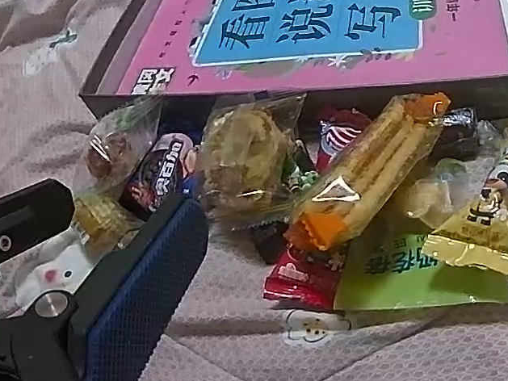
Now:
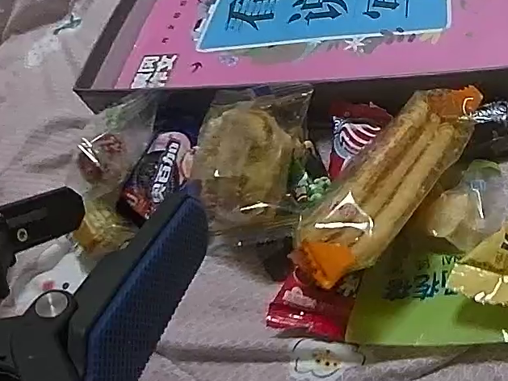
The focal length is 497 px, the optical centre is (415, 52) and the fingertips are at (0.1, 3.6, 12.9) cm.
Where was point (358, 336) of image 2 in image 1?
[344, 304]
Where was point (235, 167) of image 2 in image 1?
[238, 158]
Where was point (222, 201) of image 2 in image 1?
[225, 188]
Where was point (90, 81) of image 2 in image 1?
[94, 88]
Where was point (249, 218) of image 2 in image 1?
[250, 203]
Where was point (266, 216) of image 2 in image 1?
[264, 202]
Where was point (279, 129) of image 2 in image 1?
[275, 127]
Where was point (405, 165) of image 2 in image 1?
[386, 154]
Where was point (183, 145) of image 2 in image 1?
[186, 144]
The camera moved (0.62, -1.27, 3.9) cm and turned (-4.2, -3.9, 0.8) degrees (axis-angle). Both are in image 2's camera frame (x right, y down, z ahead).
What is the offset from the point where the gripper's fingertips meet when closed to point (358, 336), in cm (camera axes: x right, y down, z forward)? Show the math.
In image 1: (344, 304)
Lens distortion: too large to triangulate
Estimated depth ≈ 17.0 cm
Right of the camera ≈ -2.2 cm
Down from the camera ≈ 11.0 cm
Offset = (right, down, depth) - fingertips = (-2.2, 11.0, 17.0) - (0.1, 3.6, 12.9) = (-2.3, 7.4, 4.1) cm
Would the fingertips close on that exact spot? no
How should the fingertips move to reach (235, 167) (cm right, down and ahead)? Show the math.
In image 1: (238, 158)
Lens distortion: large, but it has little effect on this depth
With the camera's turn undone = (238, 158) rotated by (4.2, 3.9, -0.8) degrees = (278, 121)
Parallax in y = 121 - 167 = -46 px
Pixels from centre = 121 - 52 = 69 px
Depth = (focal length · move down - pixels from centre · move ahead) / parallax = (497 · (-1.27) - 69 · 3.9) / (-46) = (-631.19 - 269.1) / (-46) = -900.29 / (-46) = 19.6 cm
Right of the camera ≈ -7.6 cm
Down from the camera ≈ 4.8 cm
Offset = (right, down, depth) - fingertips = (-7.6, 4.8, 19.6) - (0.1, 3.6, 12.9) = (-7.7, 1.2, 6.7) cm
Would the fingertips close on that exact spot? no
